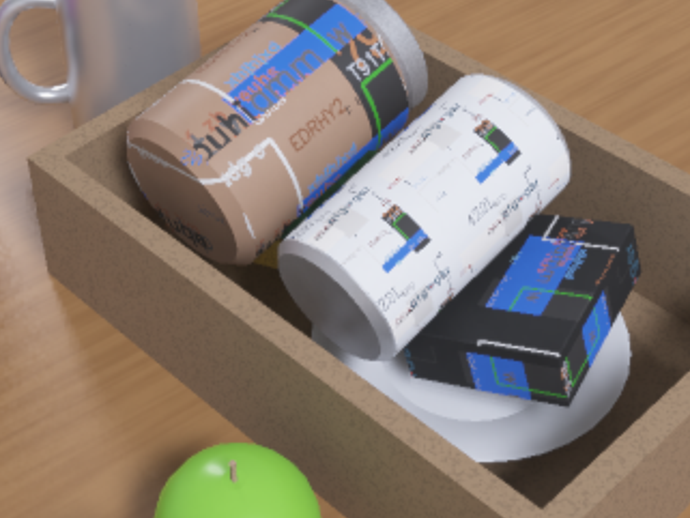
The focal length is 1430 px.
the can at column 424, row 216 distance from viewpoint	0.582 metres
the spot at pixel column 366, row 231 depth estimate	0.576 metres
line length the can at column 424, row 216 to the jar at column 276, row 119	0.086 metres
